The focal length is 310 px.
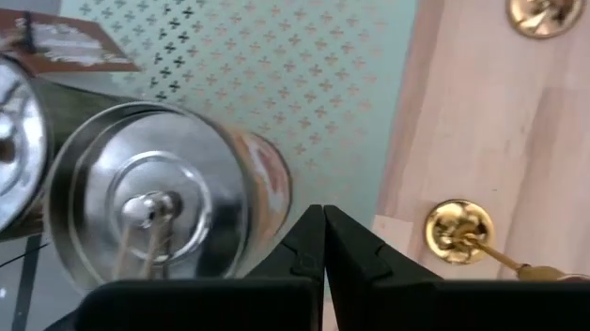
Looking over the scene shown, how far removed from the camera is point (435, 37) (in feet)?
1.04

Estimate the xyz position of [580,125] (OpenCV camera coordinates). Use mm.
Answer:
(282, -40, 297)

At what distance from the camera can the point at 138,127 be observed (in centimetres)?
10.3

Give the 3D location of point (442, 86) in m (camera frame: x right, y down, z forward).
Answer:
(0.153, -0.082, 0.316)

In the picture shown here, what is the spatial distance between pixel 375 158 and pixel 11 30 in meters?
0.17

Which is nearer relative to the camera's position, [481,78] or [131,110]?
[131,110]

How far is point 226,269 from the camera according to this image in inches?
4.01

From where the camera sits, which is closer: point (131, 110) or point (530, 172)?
point (131, 110)

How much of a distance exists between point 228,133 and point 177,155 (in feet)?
0.06

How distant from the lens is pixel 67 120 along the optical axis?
0.12 meters

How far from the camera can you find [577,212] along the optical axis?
0.30 m

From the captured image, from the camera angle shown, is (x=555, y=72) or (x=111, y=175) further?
(x=555, y=72)

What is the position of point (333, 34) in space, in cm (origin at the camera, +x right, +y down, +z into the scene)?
(2.3, -7.8, 18.2)

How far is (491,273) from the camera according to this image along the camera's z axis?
31.0 centimetres

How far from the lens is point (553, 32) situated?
29.6 cm

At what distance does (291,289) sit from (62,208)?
10.7 centimetres

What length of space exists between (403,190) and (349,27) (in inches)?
7.75

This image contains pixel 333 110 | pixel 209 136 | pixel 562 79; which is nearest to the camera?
pixel 209 136

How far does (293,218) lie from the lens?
0.18m

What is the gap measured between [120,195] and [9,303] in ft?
6.06

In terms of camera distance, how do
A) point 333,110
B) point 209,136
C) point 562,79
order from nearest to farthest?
point 209,136, point 333,110, point 562,79

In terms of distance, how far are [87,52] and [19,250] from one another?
5.605 ft

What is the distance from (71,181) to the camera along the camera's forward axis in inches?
4.15
